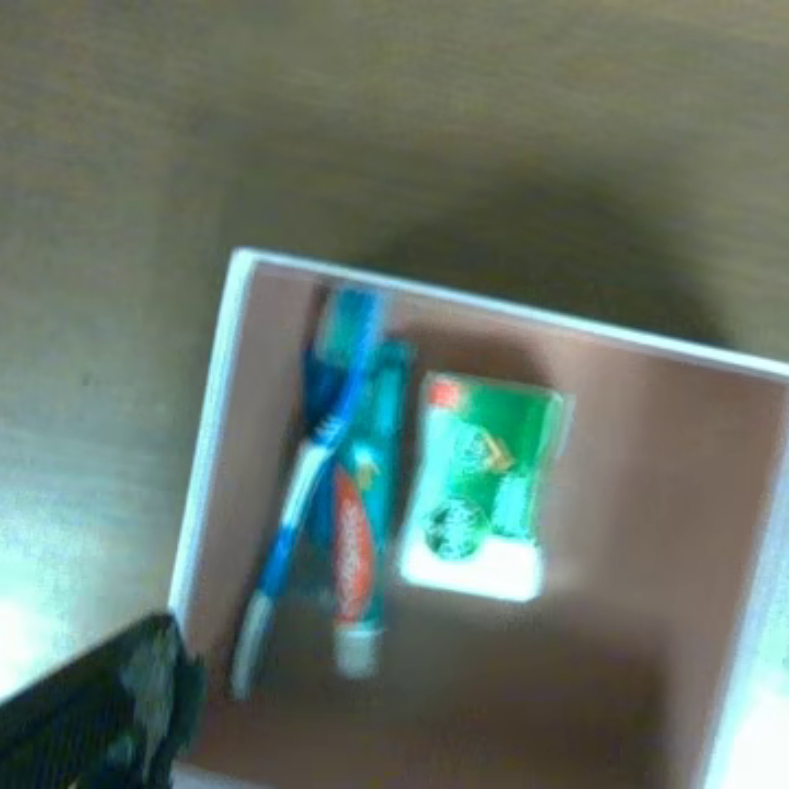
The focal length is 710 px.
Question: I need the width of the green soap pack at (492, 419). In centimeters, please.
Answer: 5.0

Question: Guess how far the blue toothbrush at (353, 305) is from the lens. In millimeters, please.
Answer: 299

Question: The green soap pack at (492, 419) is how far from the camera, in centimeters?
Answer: 28.6

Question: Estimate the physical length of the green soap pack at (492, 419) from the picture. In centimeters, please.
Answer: 8.8

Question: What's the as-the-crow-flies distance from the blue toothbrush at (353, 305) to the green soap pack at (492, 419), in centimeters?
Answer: 7.6

